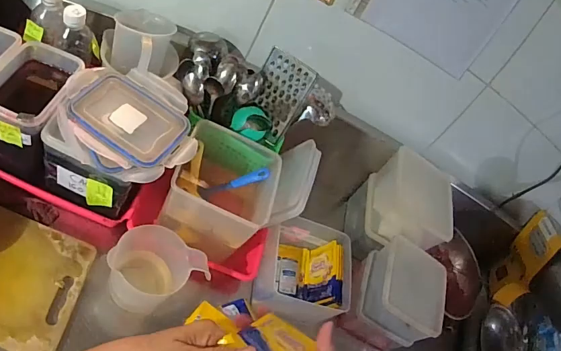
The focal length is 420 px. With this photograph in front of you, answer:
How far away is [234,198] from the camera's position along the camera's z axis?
0.67 metres

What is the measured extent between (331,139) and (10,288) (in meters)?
0.76

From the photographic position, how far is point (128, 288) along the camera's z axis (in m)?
0.50

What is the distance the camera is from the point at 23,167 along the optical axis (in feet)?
1.61

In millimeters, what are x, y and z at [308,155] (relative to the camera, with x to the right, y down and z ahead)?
(45, -31, 666)

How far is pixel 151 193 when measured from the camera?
0.60 meters

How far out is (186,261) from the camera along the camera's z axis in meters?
0.51

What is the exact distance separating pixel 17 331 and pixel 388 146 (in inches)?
26.51

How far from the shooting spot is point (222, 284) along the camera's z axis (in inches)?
25.41

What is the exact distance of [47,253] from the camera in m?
0.50

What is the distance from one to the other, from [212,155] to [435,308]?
1.477ft

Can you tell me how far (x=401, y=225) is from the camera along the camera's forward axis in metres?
0.72

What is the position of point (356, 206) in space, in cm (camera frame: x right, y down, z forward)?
(15.4, 5.8, 81.7)

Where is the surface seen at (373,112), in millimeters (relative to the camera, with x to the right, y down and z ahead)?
(183, -117, 775)

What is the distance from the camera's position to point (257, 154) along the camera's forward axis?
63.0 cm
